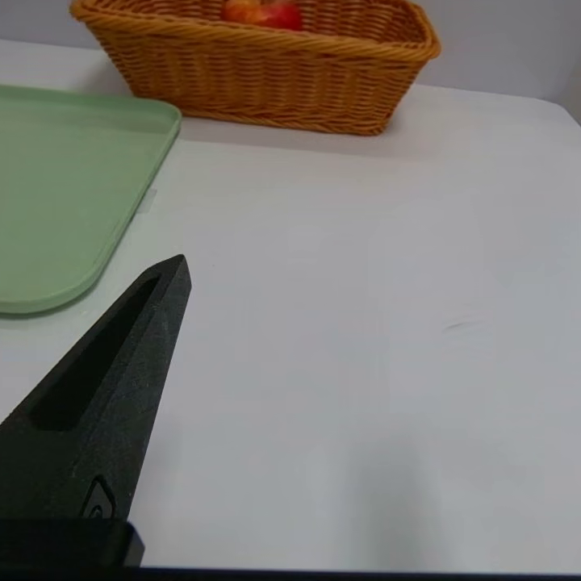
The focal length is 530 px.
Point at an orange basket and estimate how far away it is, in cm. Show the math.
Pixel: (318, 79)
Opposite edges: (117, 67), (422, 67)
Size in the image = 422 - 117 = 305 px
Real size: about 25.0 cm
Distance = focal length * real size / size in the image = 530 * 25.0 / 305 = 43.4 cm
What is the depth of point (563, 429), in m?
0.249
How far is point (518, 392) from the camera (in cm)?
26.4
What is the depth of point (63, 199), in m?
0.344
